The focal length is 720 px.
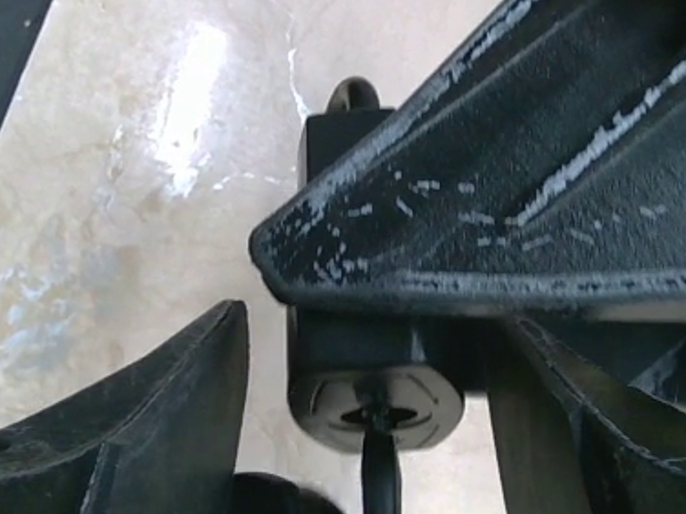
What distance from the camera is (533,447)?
10.5cm

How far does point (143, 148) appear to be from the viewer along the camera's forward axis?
0.988 feet

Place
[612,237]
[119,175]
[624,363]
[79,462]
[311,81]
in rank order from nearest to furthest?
[79,462], [612,237], [624,363], [119,175], [311,81]

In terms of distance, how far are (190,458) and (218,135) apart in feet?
0.767

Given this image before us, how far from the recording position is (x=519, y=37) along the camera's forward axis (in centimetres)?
10.2

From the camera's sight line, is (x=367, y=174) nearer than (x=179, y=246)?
Yes

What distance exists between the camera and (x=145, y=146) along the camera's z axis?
30.1 cm

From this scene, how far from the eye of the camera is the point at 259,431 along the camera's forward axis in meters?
0.312

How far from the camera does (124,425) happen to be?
0.085m

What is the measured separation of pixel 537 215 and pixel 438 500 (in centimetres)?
28.6

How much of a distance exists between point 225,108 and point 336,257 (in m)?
0.237

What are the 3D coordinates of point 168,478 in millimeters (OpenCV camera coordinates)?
(-22, 28, 91)

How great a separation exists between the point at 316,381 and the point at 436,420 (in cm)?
3.0

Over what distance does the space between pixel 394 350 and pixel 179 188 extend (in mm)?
220

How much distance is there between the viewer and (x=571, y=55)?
0.336 ft

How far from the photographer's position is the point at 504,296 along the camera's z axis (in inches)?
3.73

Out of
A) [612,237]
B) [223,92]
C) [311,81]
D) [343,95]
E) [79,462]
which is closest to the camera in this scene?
[79,462]

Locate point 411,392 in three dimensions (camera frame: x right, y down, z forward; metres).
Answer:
(0.011, 0.022, 0.115)

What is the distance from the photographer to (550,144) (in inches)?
3.92

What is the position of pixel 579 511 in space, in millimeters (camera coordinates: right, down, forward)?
(27, 29, 83)

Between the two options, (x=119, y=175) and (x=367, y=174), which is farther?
(x=119, y=175)
